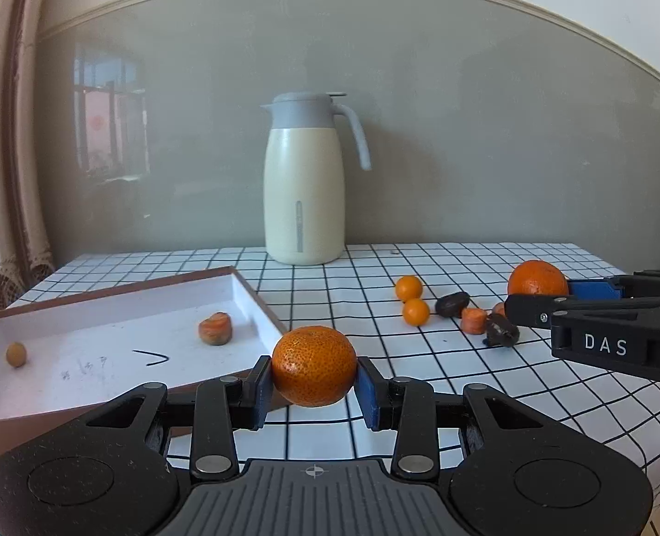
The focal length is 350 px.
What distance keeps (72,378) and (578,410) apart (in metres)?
0.477

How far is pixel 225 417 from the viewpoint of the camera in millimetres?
77

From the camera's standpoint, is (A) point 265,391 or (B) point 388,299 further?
(B) point 388,299

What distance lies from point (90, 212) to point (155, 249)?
182 mm

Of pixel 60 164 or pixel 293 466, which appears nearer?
pixel 293 466

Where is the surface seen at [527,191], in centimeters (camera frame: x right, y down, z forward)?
(44.4, -17.3, 67.3)

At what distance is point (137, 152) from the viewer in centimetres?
59.1

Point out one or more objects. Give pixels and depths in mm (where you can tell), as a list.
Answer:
- grey lid [301, 112]: 484 mm
- carrot chunk [215, 328]: 331 mm
- checked tablecloth [450, 442]
- mandarin [314, 365]: 131 mm
- small tan fruit [16, 354]

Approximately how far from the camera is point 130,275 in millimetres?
515

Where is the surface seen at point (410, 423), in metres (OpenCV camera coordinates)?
(0.020, 0.038, 0.077)

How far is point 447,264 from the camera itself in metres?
0.570

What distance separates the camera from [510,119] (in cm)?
62.0

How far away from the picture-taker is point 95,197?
0.609 metres

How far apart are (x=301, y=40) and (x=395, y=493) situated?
2.256 feet

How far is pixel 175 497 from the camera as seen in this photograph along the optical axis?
0.046 meters

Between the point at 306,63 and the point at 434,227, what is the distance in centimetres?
41.2

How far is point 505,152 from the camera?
643 millimetres
